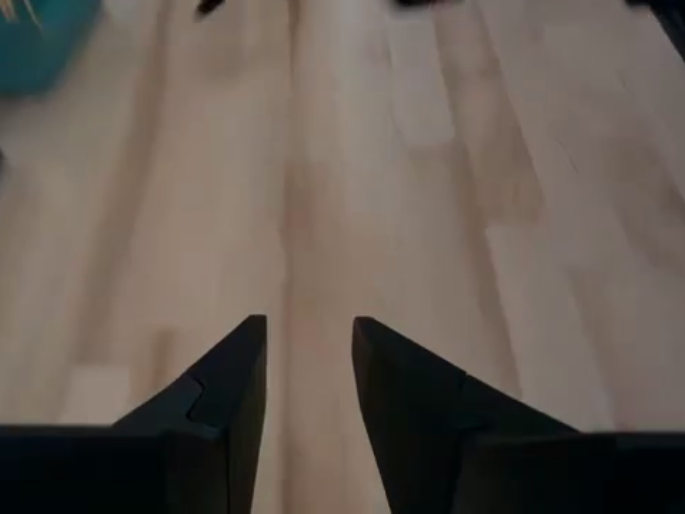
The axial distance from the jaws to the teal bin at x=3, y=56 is 12.9 inches.
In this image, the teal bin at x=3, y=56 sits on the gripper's left.
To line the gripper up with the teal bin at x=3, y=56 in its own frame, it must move 3.4 inches up.
